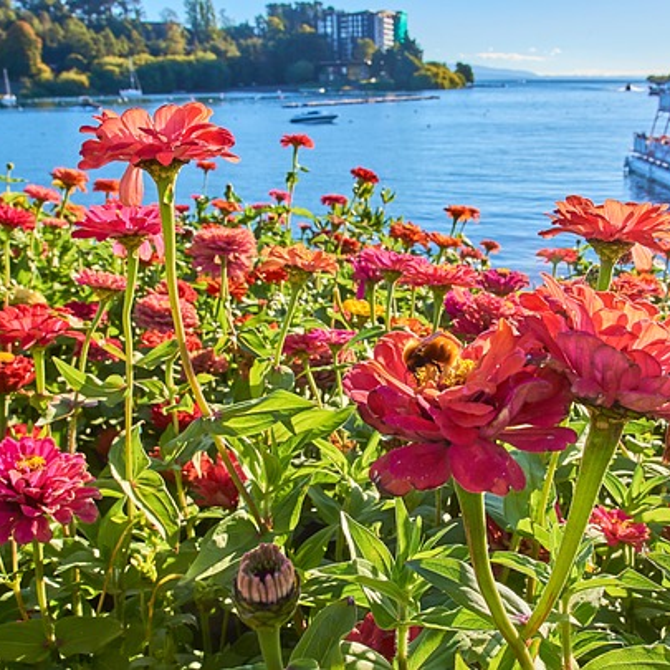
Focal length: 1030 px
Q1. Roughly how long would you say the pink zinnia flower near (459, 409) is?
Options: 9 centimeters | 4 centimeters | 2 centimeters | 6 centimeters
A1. 9 centimeters

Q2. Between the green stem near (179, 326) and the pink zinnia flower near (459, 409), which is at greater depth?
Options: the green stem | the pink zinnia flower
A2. the green stem

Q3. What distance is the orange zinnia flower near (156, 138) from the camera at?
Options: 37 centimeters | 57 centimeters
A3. 57 centimeters

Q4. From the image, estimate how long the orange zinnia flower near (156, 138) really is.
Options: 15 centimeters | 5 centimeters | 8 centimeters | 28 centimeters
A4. 8 centimeters

